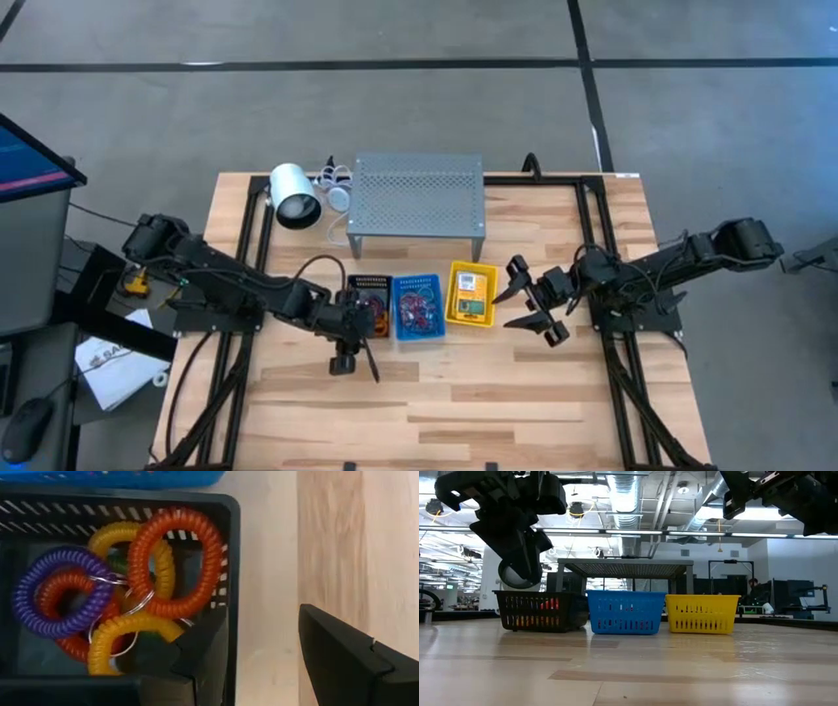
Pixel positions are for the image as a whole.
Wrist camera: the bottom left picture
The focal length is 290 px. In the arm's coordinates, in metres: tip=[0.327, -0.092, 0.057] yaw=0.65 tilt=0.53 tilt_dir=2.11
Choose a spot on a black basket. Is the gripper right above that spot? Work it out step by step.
Black basket: pixel (98, 595)
Going straight down, the gripper lands at: (251, 617)
Gap right in the picture ≈ -0.077 m
Gap up in the picture ≈ 0.011 m
Picture right, in the arm's axes = (cos(yaw), sin(yaw)) = (cos(0.65), sin(0.65)) = (0.796, 0.605)
Picture up, in the arm's axes = (-sin(yaw), cos(yaw)) = (-0.605, 0.796)
Move = gap right * picture right + gap up * picture up = -0.077 * (0.796, 0.605) + 0.011 * (-0.605, 0.796) = (-0.068, -0.038) m
Target = tip + move = (0.327, -0.092) + (-0.068, -0.038) = (0.259, -0.130) m
Distance to move = sqrt((-0.068)^2 + (-0.038)^2) = 0.078 m
Lined up (within 0.02 m)? 0.078 >= 0.02, so no
